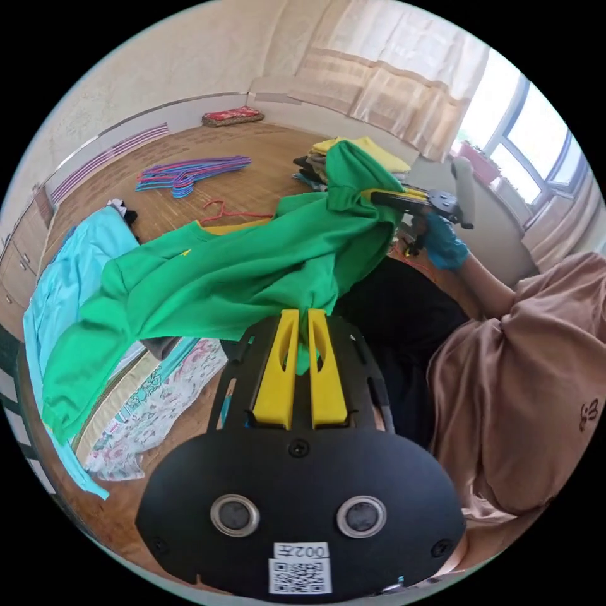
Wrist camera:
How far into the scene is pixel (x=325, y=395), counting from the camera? 0.068 meters.
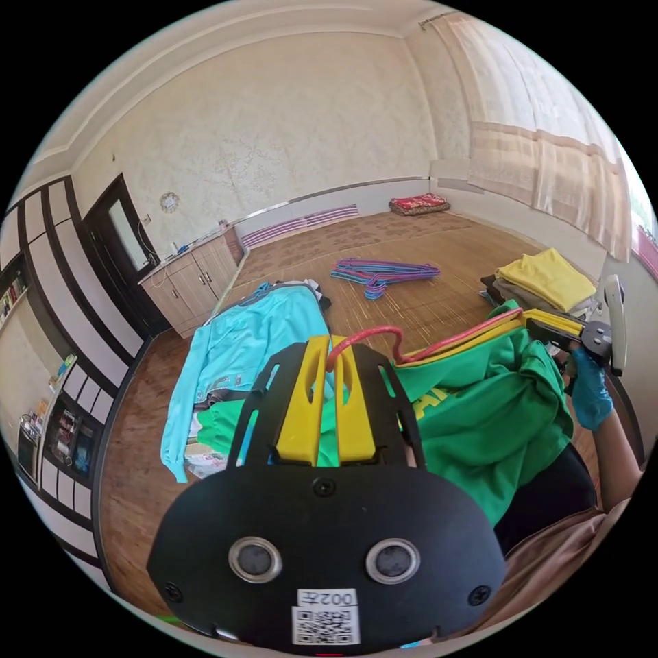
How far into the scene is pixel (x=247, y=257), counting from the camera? 1.918 meters.
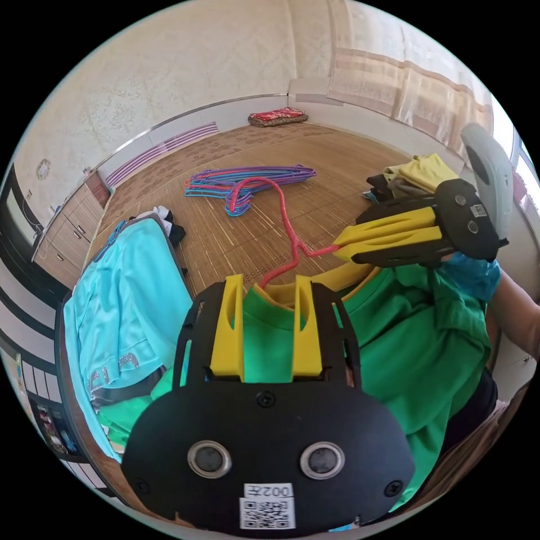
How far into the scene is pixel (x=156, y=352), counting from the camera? 0.236 meters.
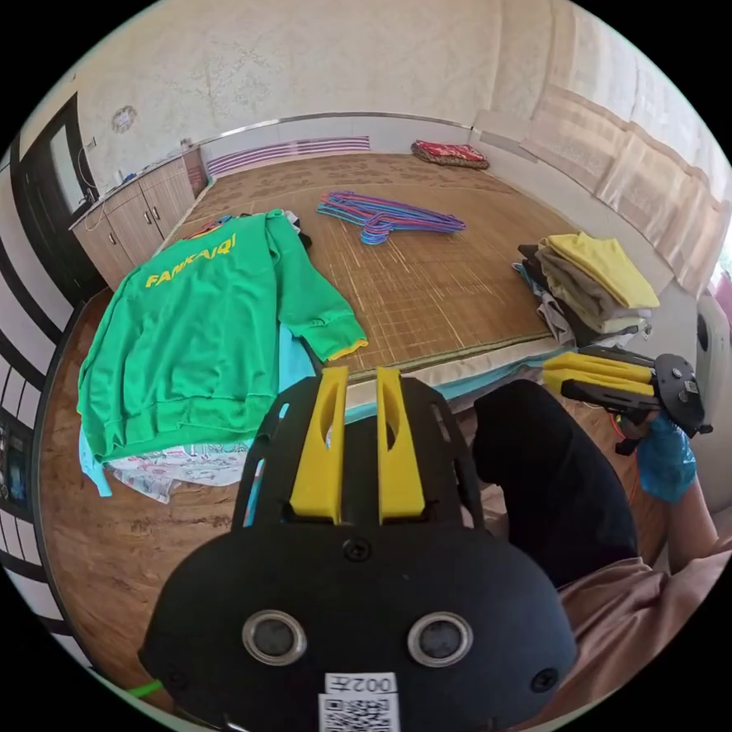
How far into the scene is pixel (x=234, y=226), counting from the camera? 0.558 meters.
